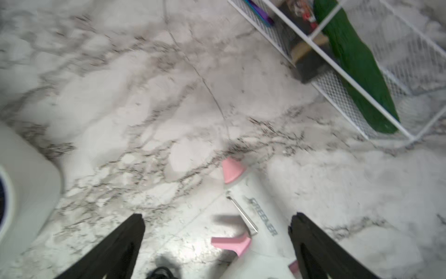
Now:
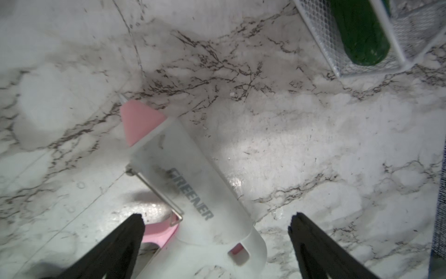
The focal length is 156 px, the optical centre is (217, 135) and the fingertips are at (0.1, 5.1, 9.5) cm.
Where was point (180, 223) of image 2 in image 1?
[253, 237]
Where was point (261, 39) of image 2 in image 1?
[302, 117]
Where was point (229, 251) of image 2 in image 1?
[289, 265]
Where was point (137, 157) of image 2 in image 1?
[233, 189]
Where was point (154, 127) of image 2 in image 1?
[241, 173]
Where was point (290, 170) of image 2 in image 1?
[336, 211]
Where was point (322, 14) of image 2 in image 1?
[345, 100]
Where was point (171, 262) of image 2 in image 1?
[247, 266]
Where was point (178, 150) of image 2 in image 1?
[255, 187]
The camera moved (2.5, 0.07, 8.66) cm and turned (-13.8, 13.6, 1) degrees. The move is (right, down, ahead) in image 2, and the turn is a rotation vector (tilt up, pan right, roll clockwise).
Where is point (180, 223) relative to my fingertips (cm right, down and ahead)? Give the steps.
Same point in image 1: (253, 237)
Lens distortion: small
Without the rotation = (253, 237) rotated by (13.8, -13.6, -1) degrees = (215, 188)
Disparity in x = 215 - 180 = 35 px
Pixels from centre = 215 - 217 = -2 px
Depth = (focal length * move right - pixels from centre * move ahead) / disparity = (156 * 2.5 - (-2) * 8.66) / 35 = (390 - (-17.32)) / 35 = 407.32 / 35 = 11.6 cm
Right of the camera: about -2.7 cm
Down from the camera: about 6.1 cm
Offset = (right, down, depth) - fingertips = (-2.7, 6.1, 11.6) - (0.1, 5.1, 9.5) = (-2.8, 1.0, 2.1) cm
Would the fingertips close on that exact spot? no
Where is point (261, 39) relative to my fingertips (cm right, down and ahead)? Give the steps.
Same point in image 1: (302, 117)
Lens distortion: small, but non-square pixels can throw off triangulation
Depth: about 13.5 cm
Right of the camera: about 3.9 cm
Down from the camera: about -7.8 cm
Offset = (right, down, depth) - fingertips = (3.9, -7.8, 13.5) - (0.1, 5.1, 9.5) = (3.8, -12.9, 4.0) cm
Would the fingertips close on that exact spot? no
